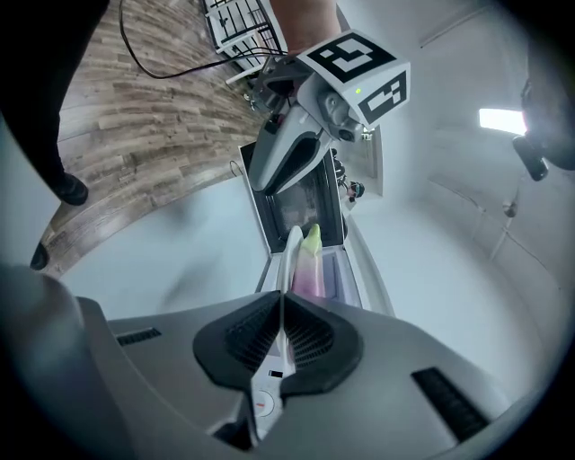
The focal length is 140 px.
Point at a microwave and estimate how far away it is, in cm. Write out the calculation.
Position in the image: (310, 201)
Edge pixels: (260, 220), (338, 196)
Apparent size = √((338 - 260)² + (220 - 196)²) = 82 px
Actual size ≈ 24.1 cm
Depth = focal length × actual size / apparent size = 140 × 24.1 / 82 = 41.1 cm
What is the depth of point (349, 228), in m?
2.306
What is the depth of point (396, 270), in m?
1.189
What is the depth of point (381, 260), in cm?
137.7
